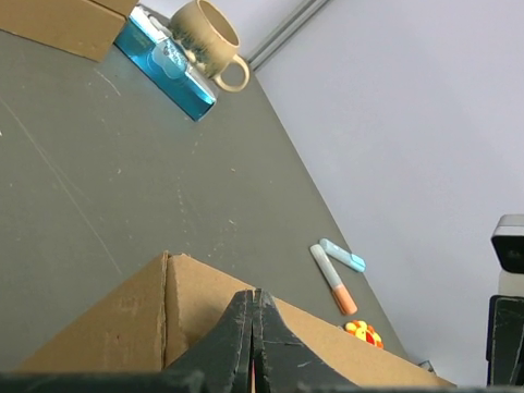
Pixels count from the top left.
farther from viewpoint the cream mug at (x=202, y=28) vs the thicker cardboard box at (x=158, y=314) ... cream mug
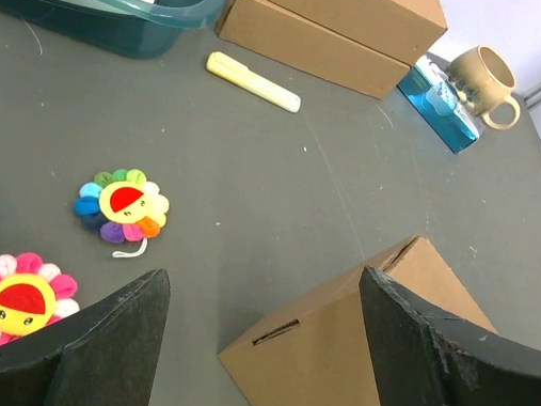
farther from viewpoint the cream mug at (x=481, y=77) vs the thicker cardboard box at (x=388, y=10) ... cream mug
